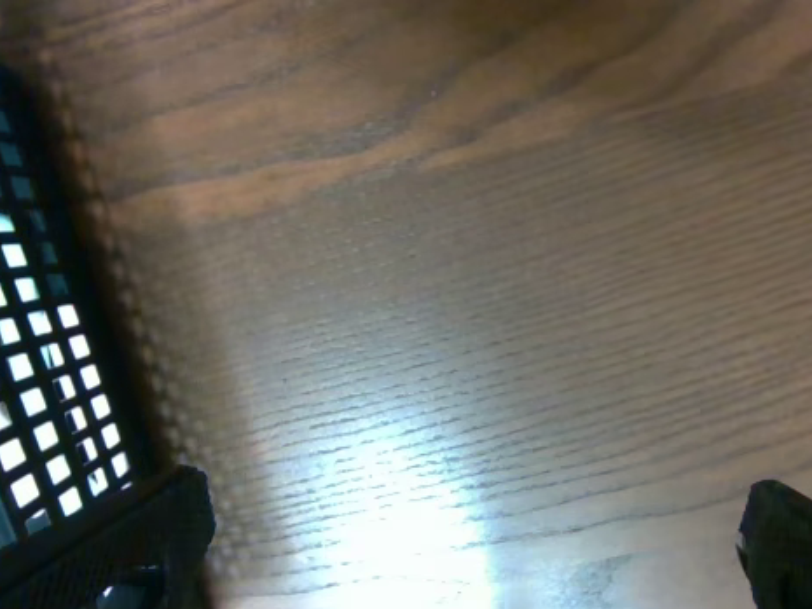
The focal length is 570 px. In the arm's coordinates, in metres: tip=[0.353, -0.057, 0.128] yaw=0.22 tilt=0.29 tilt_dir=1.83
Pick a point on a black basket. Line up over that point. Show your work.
Black basket: pixel (20, 363)
Where the gripper would land: (477, 350)
Gap right in the image: about -0.150 m
Gap up in the image: about 0.005 m (measured parallel to the ground, though from here the point appears below the landing spot)
Image right, in the arm's axes = (cos(yaw), sin(yaw)) = (cos(0.22), sin(0.22)) = (0.976, 0.218)
Image up, in the arm's axes = (-sin(yaw), cos(yaw)) = (-0.218, 0.976)
Move = gap right * image right + gap up * image up = -0.150 * (0.976, 0.218) + 0.005 * (-0.218, 0.976) = (-0.147, -0.028) m
Target = tip + move = (0.353, -0.057) + (-0.147, -0.028) = (0.206, -0.085) m
Distance to move = sqrt((-0.147)^2 + (-0.028)^2) = 0.150 m
Lined up before the move (within 0.02 m)? 0.150 >= 0.02, so no
